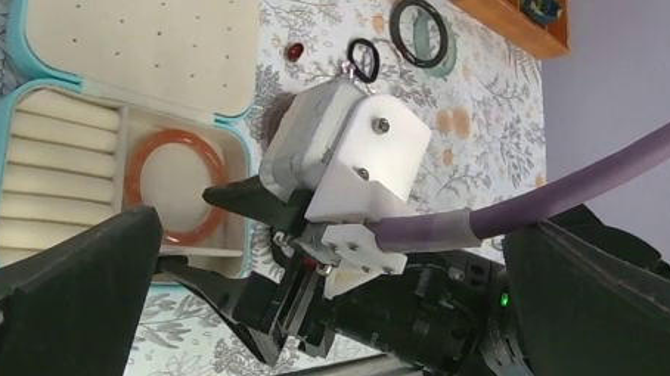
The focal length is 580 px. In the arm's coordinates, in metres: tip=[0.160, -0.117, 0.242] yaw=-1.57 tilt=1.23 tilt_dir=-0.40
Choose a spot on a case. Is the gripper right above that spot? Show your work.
Case: pixel (133, 37)
Going straight down, the gripper lands at: (29, 234)
Error right in the image ≈ 0.050 m
Error up in the image ≈ 0.119 m
Image right, in the arm's axes = (cos(yaw), sin(yaw)) = (cos(-1.57), sin(-1.57)) = (0.001, -1.000)
Image up, in the arm's axes = (-sin(yaw), cos(yaw)) = (1.000, 0.001)
Move = error right × image right + error up × image up = 0.050 × (0.001, -1.000) + 0.119 × (1.000, 0.001) = (0.119, -0.050) m
New position = tip + move = (0.160, -0.117) + (0.119, -0.050) = (0.279, -0.167) m
Length of the move = √(0.119² + (-0.050)²) = 0.129 m
Lined up (within 0.02 m)? 0.129 ≥ 0.02, so no
